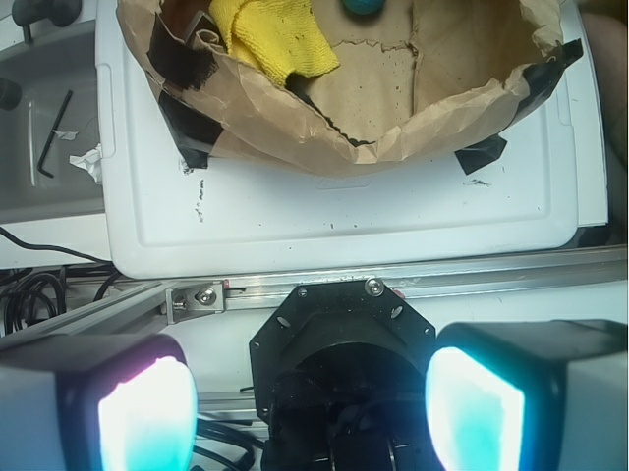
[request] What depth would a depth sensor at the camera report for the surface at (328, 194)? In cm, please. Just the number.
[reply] 28.3
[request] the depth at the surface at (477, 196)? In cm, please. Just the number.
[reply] 27.8
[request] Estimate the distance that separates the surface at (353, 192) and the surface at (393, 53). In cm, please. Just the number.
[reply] 12.7
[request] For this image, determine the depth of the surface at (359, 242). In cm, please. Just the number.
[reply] 28.0
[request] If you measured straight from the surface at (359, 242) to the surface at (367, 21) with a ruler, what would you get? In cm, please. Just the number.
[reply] 19.6
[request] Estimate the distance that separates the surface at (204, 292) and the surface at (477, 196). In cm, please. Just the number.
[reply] 25.2
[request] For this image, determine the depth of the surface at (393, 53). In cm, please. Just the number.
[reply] 27.4
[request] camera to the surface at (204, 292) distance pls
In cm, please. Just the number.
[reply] 28.3
